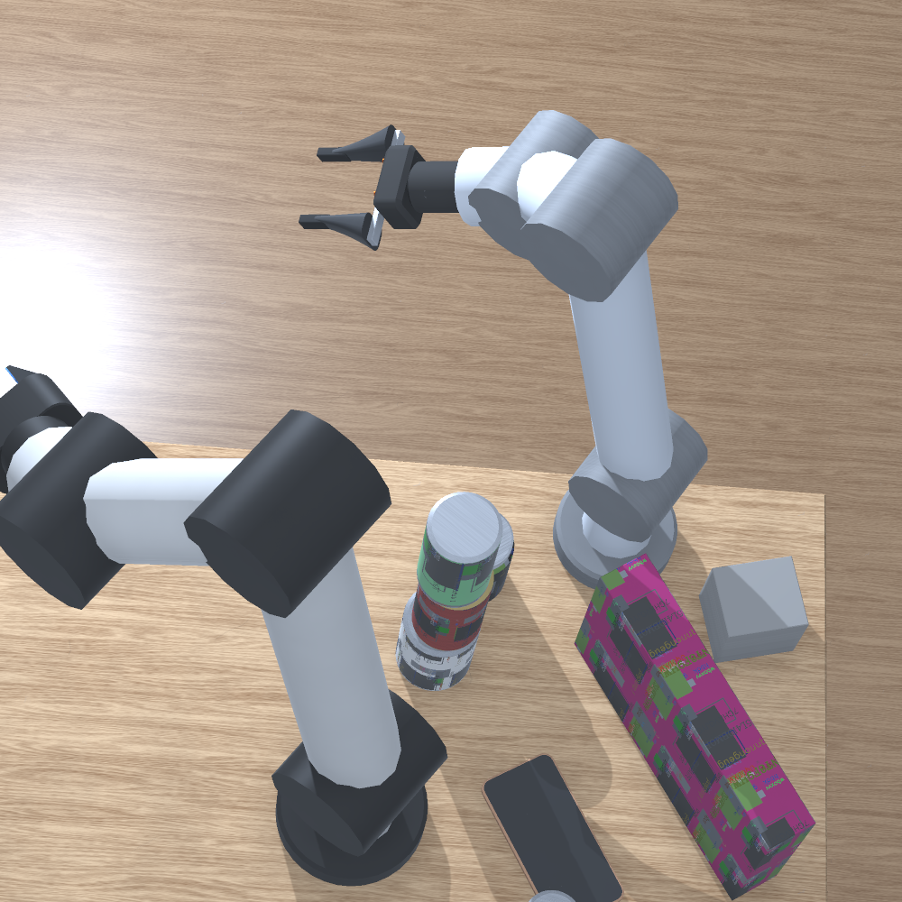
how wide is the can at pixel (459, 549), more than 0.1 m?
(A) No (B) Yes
A
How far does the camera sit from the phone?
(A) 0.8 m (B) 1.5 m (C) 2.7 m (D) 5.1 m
C
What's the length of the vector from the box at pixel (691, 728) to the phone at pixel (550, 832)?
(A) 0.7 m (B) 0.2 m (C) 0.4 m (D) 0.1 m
B
